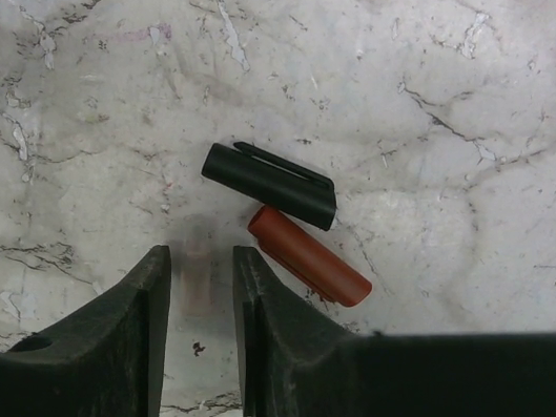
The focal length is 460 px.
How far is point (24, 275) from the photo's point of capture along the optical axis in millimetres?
153

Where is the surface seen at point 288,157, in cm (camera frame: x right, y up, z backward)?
(0.3, 1.6, -14.1)

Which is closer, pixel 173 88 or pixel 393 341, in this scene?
pixel 393 341

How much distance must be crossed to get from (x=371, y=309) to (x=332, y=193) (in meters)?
0.045

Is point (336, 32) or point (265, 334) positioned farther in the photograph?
point (336, 32)

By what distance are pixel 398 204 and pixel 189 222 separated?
0.066 meters

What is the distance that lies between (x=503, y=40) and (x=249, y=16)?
7.0 centimetres

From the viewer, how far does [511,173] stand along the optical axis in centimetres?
14.4

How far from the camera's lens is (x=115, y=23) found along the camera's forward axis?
12.7 cm

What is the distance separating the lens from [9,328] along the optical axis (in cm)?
16.0

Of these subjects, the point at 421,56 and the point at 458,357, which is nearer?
the point at 458,357

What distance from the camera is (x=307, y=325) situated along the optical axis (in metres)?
0.084

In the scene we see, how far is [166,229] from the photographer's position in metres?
0.148

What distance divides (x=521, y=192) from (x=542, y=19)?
0.049m

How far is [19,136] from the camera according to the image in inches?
5.39

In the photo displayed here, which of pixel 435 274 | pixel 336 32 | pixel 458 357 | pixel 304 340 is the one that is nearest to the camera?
pixel 458 357

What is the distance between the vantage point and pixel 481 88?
0.445 feet

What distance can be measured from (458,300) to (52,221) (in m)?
0.138

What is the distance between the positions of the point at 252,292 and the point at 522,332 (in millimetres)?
112

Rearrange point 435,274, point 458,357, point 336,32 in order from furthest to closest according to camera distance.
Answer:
point 435,274
point 336,32
point 458,357

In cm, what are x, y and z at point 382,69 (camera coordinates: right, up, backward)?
(2.9, 4.0, -13.3)

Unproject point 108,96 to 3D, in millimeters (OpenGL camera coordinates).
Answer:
(-52, 34, -134)

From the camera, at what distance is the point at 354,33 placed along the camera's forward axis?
13.0 cm
